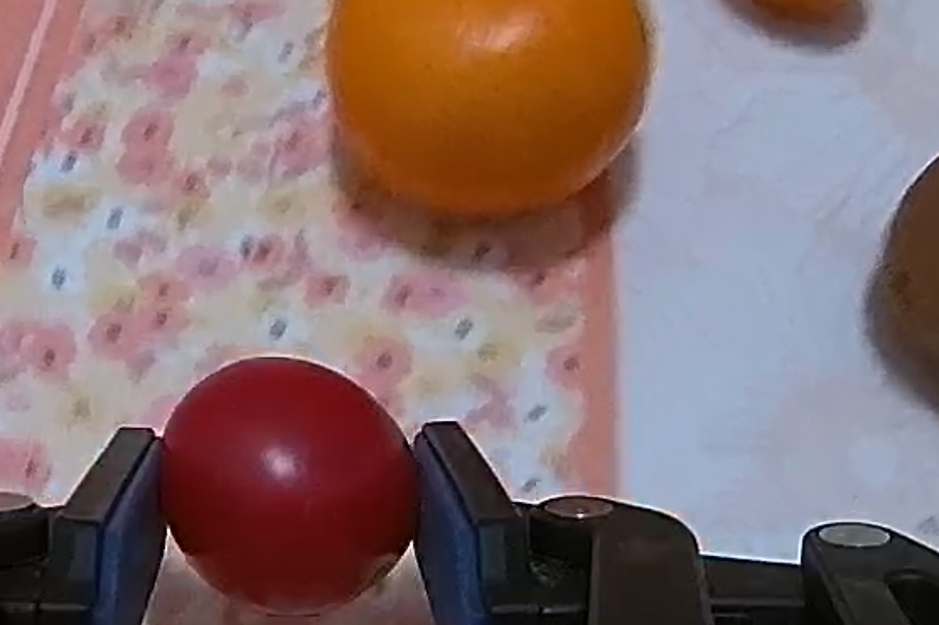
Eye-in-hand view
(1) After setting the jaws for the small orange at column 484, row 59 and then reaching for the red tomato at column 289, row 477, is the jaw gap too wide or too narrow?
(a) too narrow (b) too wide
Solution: (b) too wide
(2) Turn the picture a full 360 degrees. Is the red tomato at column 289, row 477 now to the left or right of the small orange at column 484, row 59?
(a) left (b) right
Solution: (a) left
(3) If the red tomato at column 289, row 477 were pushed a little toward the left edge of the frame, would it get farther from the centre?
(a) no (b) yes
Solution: (b) yes
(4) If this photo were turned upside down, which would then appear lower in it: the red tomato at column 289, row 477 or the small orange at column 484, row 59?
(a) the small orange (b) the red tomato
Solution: (a) the small orange
